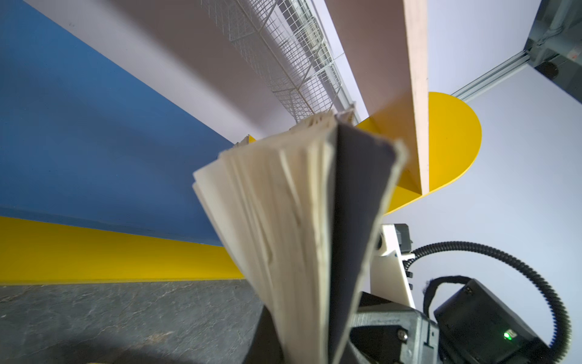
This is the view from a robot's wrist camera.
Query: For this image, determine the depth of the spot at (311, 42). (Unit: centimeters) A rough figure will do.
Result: Roughly 45 centimeters.
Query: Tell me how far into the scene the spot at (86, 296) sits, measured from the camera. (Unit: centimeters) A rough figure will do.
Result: Its depth is about 24 centimeters.
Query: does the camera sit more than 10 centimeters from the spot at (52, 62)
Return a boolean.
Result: True
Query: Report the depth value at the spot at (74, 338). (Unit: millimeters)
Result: Close to 220 millimeters.
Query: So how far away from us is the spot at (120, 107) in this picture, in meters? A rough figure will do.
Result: About 0.23 meters from the camera.
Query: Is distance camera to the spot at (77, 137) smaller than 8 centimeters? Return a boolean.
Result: False
